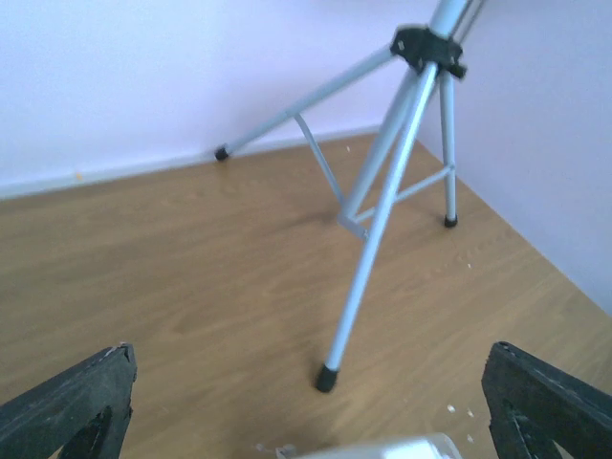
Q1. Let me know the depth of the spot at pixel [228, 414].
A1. Approximately 33.0 centimeters

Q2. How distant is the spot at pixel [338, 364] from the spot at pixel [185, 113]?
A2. Approximately 37.2 centimeters

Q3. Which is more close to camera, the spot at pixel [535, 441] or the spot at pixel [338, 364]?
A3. The spot at pixel [535, 441]

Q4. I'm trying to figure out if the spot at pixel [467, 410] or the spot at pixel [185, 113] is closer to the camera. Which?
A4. The spot at pixel [467, 410]

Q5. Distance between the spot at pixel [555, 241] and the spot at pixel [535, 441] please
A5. Approximately 66.6 centimeters

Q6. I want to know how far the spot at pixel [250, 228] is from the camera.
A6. Approximately 47.8 centimeters

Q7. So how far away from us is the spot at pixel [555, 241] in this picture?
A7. Approximately 62.8 centimeters

